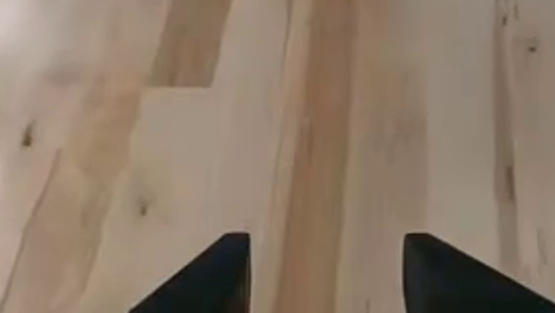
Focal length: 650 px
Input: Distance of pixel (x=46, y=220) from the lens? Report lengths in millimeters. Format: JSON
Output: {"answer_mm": 367}
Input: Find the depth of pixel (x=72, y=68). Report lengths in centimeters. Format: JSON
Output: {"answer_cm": 43.0}
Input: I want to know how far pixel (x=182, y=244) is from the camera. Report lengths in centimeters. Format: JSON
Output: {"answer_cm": 34.3}
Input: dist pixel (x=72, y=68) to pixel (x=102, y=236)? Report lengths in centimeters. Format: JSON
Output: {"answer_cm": 13.4}
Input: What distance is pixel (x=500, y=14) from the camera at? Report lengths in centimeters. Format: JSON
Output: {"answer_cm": 39.4}
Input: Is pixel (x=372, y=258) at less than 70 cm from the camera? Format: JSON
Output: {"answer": true}
